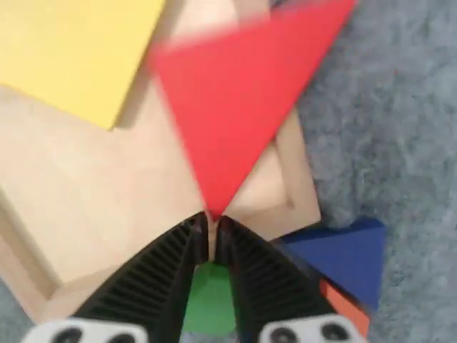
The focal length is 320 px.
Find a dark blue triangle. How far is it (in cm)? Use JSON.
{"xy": [346, 255], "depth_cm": 15.5}
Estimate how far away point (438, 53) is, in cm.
14.2
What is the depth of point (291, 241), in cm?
14.8
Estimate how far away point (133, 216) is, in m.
0.134
